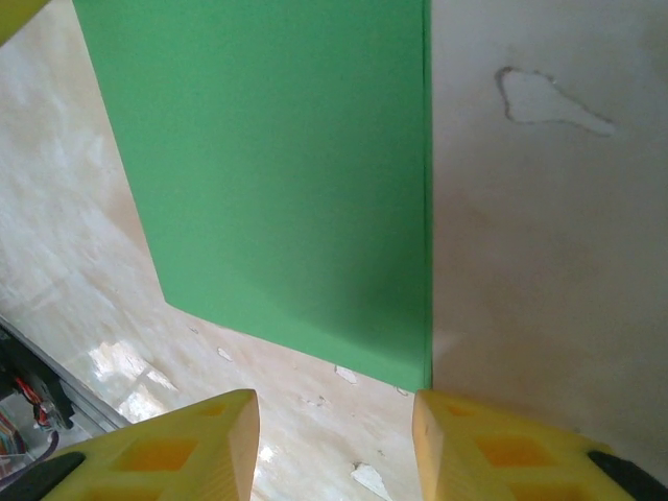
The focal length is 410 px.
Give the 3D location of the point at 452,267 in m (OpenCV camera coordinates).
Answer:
(0.022, 0.002, 0.077)

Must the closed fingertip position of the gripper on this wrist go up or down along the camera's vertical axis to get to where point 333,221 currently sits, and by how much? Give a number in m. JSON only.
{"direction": "up", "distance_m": 0.042}

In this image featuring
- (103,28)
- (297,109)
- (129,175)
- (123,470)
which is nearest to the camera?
(123,470)

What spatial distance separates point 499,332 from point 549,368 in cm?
1.1

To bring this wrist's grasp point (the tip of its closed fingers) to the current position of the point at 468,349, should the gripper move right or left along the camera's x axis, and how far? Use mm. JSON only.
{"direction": "right", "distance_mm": 26}

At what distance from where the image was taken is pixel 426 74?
64 millimetres

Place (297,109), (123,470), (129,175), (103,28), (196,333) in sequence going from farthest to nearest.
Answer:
(196,333)
(129,175)
(103,28)
(297,109)
(123,470)

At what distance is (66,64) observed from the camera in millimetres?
122

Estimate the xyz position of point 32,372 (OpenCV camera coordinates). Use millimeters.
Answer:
(-258, 100, 347)

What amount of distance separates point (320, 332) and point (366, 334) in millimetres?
15

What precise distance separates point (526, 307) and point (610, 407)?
0.023 metres

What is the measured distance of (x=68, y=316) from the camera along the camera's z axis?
239 mm

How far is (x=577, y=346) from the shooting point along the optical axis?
6.9cm

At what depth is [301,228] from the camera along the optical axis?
0.312ft

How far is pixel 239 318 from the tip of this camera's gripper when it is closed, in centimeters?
4.9

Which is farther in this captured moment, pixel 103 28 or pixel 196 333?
pixel 196 333

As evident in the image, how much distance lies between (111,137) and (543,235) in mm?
123

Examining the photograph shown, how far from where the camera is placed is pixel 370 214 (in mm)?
82

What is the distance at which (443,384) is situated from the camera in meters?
0.091

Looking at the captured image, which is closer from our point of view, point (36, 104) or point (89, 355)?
point (36, 104)

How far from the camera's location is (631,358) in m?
0.065

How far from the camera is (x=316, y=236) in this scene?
9.3cm

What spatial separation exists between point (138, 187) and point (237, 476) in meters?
0.093

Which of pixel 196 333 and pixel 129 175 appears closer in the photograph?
pixel 129 175

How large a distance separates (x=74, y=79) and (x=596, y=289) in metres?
0.145

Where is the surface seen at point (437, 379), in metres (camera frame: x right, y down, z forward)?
(0.023, 0.028, 0.091)

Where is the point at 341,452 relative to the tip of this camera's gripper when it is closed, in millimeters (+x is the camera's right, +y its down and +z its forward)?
(2, 27, 36)
